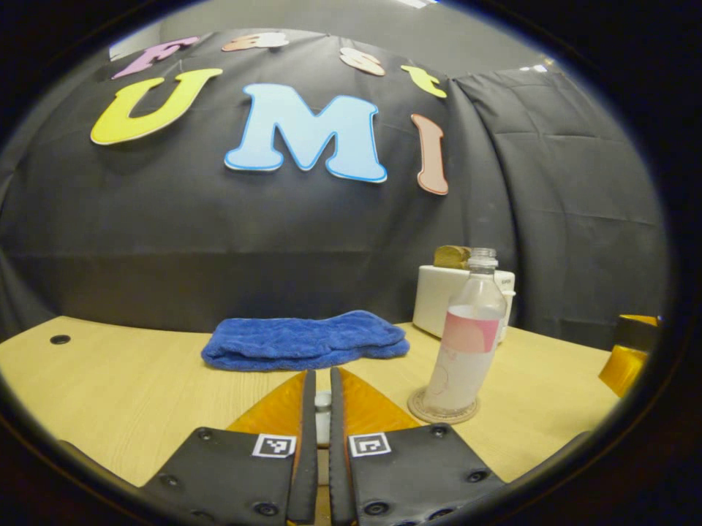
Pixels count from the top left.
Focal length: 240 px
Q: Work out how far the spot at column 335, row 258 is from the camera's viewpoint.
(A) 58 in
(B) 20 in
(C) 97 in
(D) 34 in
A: B
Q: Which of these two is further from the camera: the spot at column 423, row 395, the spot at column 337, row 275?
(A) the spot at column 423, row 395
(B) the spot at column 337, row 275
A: B
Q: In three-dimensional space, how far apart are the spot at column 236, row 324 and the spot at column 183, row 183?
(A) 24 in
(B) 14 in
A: B
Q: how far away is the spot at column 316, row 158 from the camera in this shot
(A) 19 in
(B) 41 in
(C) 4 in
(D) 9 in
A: A
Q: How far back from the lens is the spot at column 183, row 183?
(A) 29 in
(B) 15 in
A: B
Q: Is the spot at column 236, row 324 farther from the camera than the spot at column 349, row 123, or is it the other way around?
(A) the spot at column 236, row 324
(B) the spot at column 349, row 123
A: B
